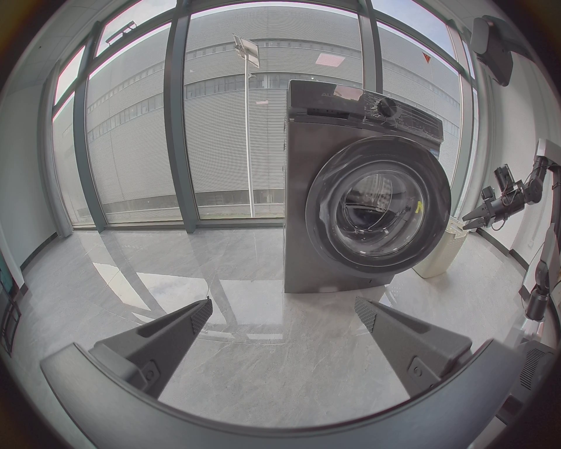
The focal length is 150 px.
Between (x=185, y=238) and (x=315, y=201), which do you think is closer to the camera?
(x=315, y=201)

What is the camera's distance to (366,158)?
0.405 meters

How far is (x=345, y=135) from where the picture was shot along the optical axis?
0.368 meters

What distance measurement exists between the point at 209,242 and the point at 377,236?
42.46 inches

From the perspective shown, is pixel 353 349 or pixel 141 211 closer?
pixel 353 349

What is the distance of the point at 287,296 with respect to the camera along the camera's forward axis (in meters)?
0.692

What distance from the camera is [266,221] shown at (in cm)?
129.6

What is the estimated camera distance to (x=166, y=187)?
3.725ft

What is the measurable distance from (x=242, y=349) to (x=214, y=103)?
1466 mm

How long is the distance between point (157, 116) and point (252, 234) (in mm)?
1267

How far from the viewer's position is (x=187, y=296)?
657mm

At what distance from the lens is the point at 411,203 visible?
47.0 cm

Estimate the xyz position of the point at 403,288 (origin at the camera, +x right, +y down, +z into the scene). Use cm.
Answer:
(70.2, 36.9, 67.2)

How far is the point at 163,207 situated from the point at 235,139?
94.5 centimetres

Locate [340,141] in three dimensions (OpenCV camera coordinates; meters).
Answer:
(0.170, -0.231, 0.379)

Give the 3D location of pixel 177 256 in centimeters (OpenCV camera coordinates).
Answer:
(-72.4, 22.9, 93.1)

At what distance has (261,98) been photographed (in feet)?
2.893

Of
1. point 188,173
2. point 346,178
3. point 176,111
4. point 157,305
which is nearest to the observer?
point 346,178

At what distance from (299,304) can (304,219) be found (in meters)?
0.420

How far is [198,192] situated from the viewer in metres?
1.201

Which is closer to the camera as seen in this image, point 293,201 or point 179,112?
point 293,201

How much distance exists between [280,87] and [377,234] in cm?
111.7

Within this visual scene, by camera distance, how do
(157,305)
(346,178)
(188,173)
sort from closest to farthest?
(346,178) < (157,305) < (188,173)
